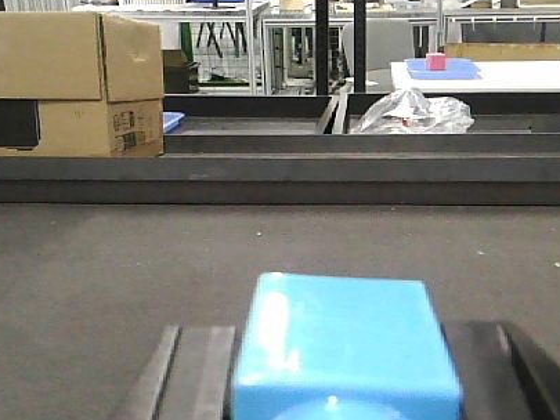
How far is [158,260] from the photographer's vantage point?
0.876m

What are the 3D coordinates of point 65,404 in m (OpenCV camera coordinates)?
(-0.184, 0.168, 0.617)

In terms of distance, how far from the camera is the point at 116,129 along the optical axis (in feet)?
3.556

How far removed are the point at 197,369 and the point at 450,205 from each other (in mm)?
940

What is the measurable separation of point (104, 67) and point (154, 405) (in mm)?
997

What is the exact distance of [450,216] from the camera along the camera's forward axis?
959 millimetres

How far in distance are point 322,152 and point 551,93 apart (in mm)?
899

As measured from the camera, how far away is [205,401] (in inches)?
3.61

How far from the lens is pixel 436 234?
90.6 centimetres

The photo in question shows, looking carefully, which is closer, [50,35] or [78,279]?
[78,279]

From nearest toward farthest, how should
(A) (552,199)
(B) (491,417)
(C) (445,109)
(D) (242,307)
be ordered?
(B) (491,417) → (D) (242,307) → (A) (552,199) → (C) (445,109)

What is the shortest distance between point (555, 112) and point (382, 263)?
121.5cm

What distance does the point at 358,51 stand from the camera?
192.3cm

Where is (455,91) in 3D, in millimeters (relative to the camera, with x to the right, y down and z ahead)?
(508, -343, 1939)

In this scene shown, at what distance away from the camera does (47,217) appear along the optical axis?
1.030 meters

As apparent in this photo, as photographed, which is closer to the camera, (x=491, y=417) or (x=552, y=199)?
(x=491, y=417)

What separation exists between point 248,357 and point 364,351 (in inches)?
0.60

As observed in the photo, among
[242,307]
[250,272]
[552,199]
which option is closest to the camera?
[242,307]

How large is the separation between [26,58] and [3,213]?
23.0 centimetres

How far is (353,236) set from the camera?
0.912 metres

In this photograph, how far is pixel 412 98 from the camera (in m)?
1.701

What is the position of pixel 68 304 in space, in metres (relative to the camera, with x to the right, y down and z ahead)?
(-0.232, 0.104, 0.782)

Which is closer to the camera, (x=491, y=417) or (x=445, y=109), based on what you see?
(x=491, y=417)
